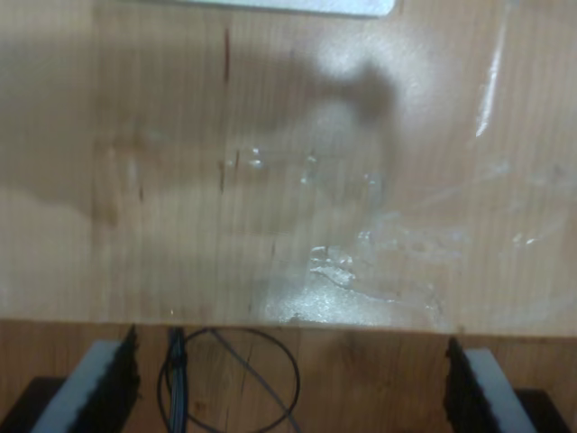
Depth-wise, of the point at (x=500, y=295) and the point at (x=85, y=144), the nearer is the point at (x=85, y=144).
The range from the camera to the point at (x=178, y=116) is 18.8 centimetres.
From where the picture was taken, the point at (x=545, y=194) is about 21.1 centimetres away.
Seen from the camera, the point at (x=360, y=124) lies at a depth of 19.6 centimetres.
